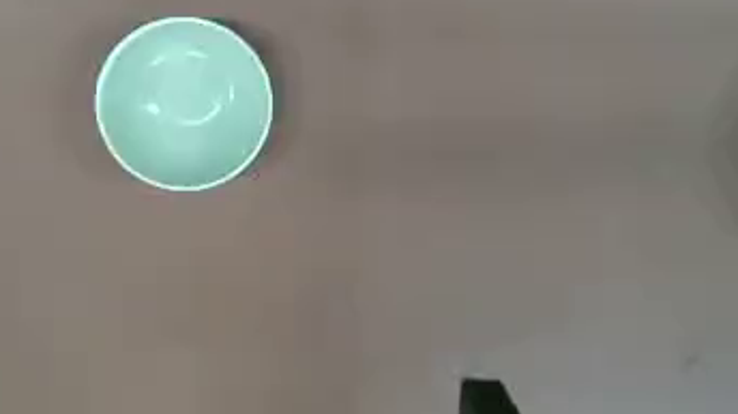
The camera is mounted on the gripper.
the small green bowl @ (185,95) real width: 12.3 cm
